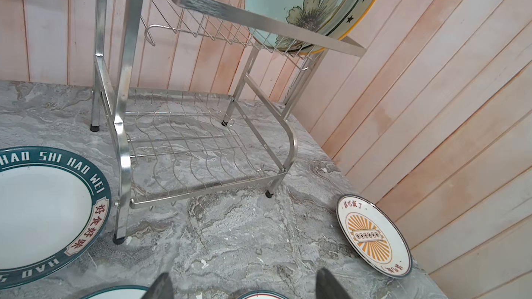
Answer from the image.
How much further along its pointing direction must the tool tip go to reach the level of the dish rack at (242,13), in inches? 7.0 in
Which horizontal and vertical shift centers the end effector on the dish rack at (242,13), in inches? 0.1 in left, then 3.2 in up
